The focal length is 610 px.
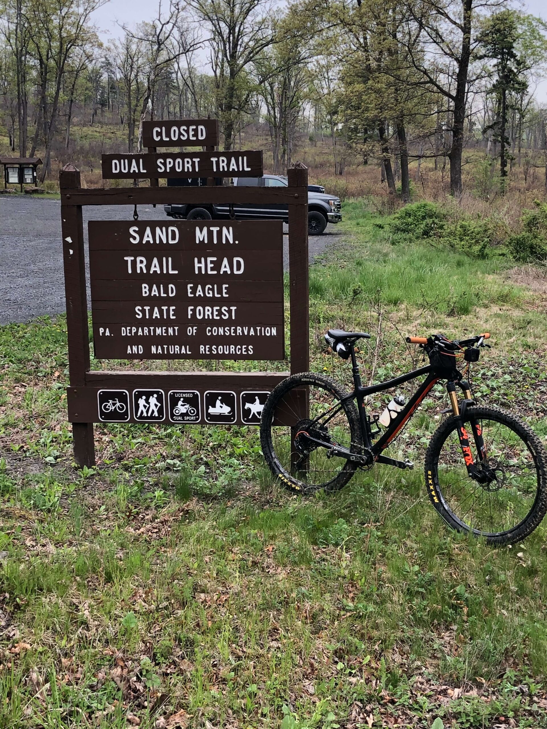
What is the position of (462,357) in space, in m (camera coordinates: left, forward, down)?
(-1.09, 3.54, -0.04)

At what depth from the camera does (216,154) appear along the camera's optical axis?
159 inches

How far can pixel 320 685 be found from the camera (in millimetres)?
2482

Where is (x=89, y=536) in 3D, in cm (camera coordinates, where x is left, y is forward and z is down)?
(105, 349, 98)

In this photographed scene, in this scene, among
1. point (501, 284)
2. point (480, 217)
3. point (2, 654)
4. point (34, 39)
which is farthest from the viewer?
point (34, 39)

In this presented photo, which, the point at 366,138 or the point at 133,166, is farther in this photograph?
the point at 366,138

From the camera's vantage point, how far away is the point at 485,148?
72875 millimetres

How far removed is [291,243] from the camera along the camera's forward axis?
399 centimetres

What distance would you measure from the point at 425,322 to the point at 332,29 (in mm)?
26274

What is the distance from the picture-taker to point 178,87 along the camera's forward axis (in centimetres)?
5772

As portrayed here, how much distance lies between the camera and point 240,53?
41562mm

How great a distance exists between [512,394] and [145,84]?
6154cm

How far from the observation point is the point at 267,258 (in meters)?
4.10

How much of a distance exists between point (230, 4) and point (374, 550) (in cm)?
4453

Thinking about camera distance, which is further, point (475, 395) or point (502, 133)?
point (502, 133)

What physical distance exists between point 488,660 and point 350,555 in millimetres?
903

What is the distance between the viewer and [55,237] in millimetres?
16828

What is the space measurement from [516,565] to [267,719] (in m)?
1.58

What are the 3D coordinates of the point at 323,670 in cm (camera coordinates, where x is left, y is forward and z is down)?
(-21, 258, 129)

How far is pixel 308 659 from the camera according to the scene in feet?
8.63

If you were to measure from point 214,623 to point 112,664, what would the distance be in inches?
18.6

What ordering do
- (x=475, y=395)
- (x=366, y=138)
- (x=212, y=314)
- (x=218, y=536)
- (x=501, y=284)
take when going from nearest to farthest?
(x=218, y=536) → (x=212, y=314) → (x=475, y=395) → (x=501, y=284) → (x=366, y=138)

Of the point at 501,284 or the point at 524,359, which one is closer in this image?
the point at 524,359
